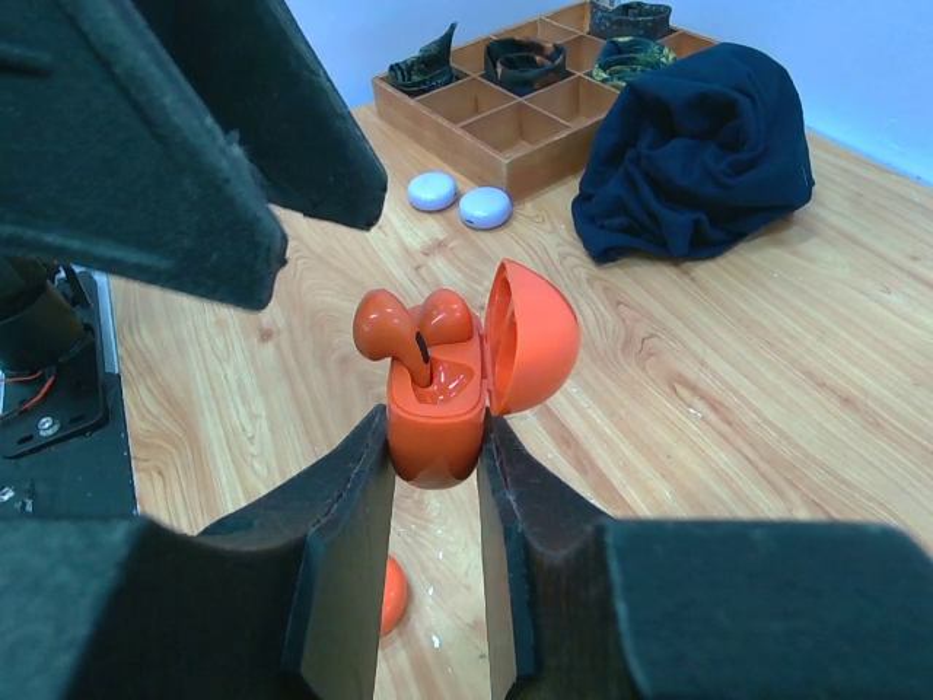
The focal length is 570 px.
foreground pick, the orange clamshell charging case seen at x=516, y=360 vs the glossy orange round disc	the orange clamshell charging case
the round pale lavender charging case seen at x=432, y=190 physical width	0.05 meters
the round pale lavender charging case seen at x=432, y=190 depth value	0.55 meters
